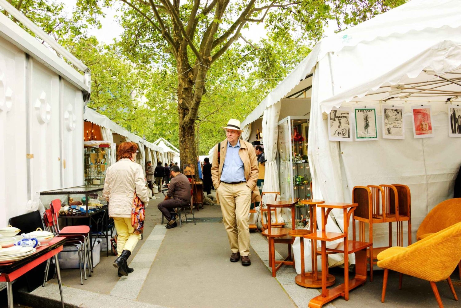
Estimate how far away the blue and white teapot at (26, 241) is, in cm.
310.7
